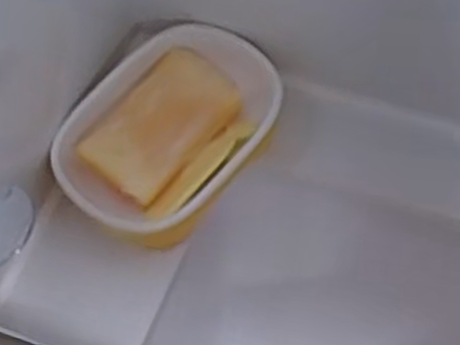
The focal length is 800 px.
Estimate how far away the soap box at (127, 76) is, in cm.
49.7
